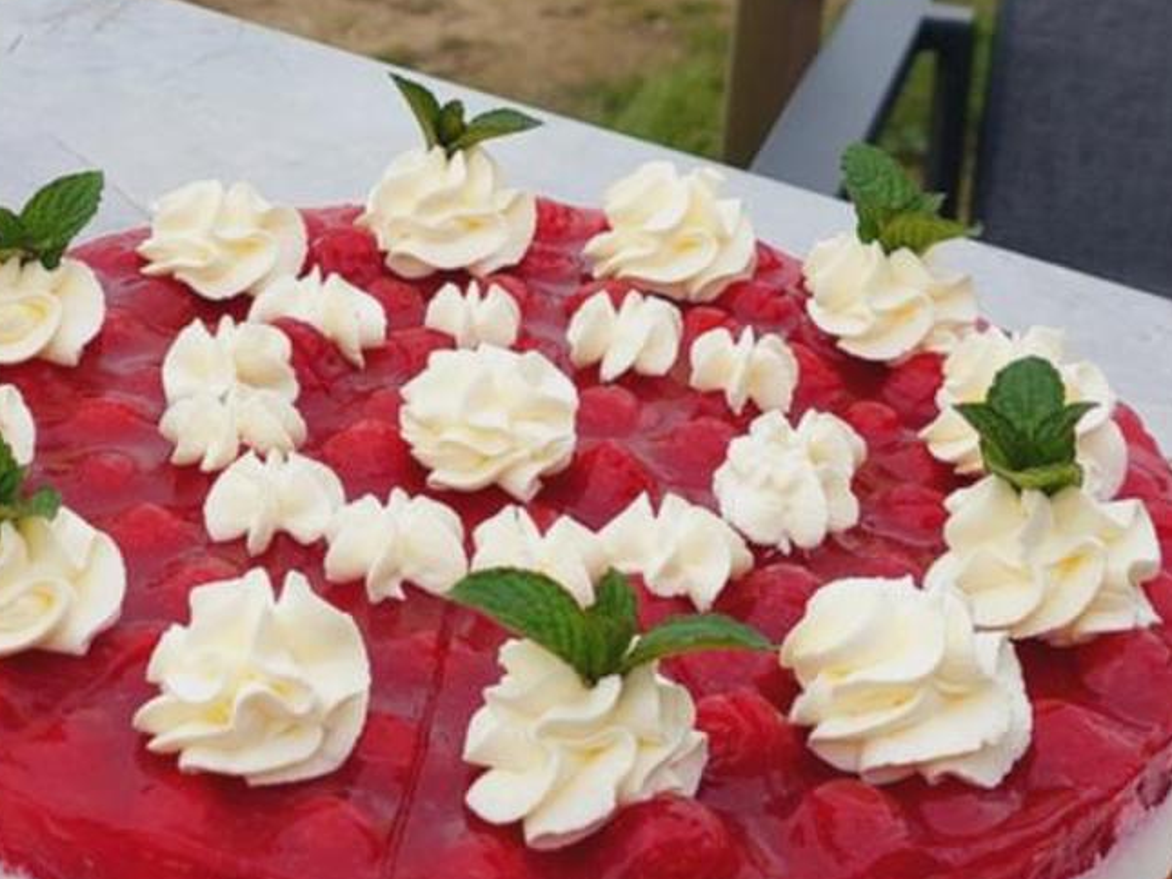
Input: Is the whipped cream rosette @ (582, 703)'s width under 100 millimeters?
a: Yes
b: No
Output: a
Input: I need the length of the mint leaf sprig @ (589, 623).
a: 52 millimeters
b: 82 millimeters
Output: a
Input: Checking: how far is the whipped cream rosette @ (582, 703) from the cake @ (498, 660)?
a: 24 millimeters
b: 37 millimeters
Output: b
